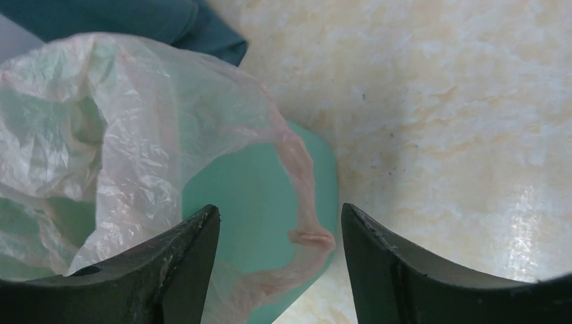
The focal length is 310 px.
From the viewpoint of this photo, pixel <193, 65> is 15 cm away.
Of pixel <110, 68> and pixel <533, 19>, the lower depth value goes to pixel <110, 68>.
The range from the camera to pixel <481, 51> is 31 cm.
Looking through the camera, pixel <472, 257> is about 30 cm away.
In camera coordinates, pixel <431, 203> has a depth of 32 cm.
